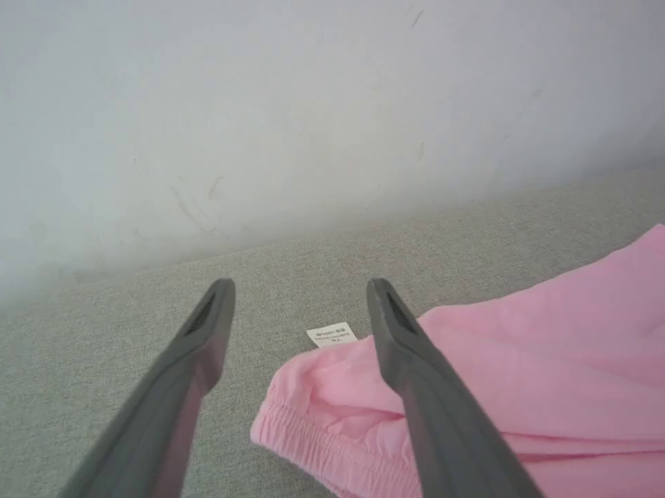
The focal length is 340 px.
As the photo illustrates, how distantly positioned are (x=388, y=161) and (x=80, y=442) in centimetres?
34.5

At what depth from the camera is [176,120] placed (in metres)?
0.291

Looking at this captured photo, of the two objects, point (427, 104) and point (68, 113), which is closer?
point (68, 113)

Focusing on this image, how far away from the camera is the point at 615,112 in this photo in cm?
39.9

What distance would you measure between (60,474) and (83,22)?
289 millimetres

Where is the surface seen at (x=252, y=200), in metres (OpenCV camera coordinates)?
(-0.088, -0.052, 0.370)

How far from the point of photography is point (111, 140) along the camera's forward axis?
0.948 feet

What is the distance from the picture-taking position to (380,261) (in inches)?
11.07

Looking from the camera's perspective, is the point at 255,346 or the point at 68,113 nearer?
the point at 255,346

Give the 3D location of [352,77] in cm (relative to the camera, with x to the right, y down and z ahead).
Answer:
(1.8, -15.3, 30.2)

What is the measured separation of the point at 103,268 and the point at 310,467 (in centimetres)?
35.1

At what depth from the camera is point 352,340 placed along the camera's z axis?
8.60 inches

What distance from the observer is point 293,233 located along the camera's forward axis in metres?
0.417

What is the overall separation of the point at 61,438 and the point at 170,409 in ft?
0.593

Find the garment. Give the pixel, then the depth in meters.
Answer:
[564, 374], 0.196 meters

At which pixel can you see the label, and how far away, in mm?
[332,334], 224 mm

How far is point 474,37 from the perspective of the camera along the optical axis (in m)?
0.301

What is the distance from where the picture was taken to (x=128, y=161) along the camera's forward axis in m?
0.305

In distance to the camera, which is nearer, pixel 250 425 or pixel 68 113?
pixel 250 425
